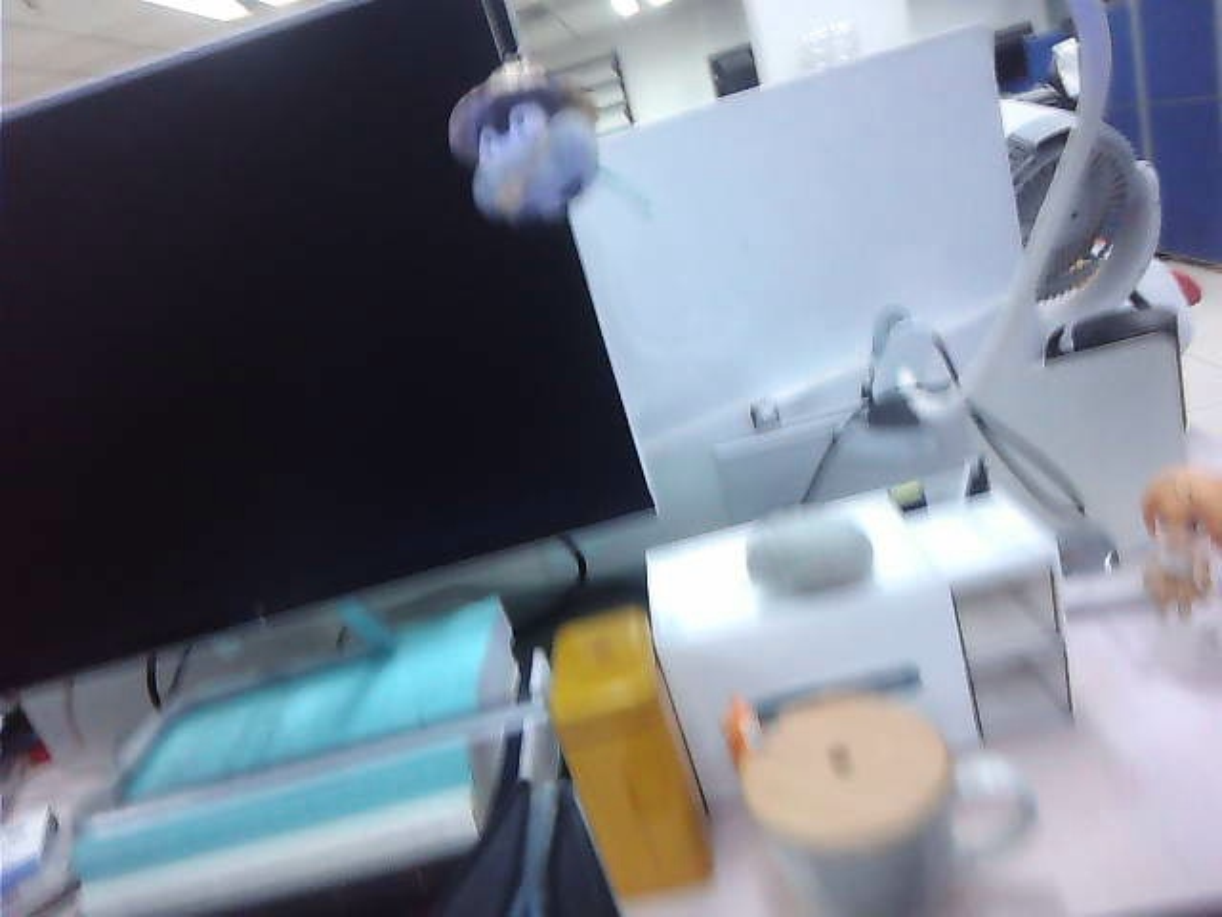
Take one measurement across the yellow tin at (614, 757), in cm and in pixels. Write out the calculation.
Physical size ≈ 6.3 cm
Opposite edges: (569, 771), (680, 738)
Apparent size = √((680 − 569)² + (771 − 738)²) = 116 px
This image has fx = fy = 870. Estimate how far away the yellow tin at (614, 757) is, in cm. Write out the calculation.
Distance = focal length × physical size / apparent size = 870 × 6.3 / 116 = 47.2 cm
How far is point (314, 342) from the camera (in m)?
0.50
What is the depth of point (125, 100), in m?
0.47
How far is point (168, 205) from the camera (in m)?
0.48
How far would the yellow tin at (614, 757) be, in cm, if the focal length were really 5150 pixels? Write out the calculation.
Distance = focal length × physical size / apparent size = 5150 × 6.3 / 116 = 279.7 cm
